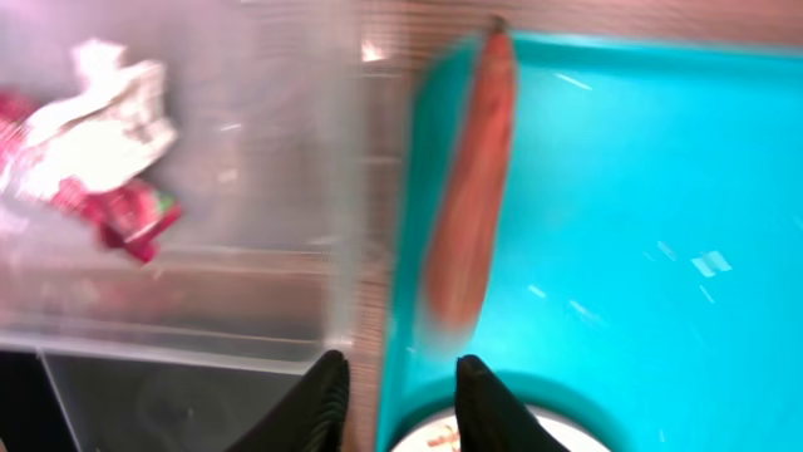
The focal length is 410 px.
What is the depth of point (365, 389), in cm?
30.1
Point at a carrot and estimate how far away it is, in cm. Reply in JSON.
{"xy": [461, 249], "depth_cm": 24.6}
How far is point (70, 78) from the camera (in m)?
0.251
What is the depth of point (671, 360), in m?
0.257
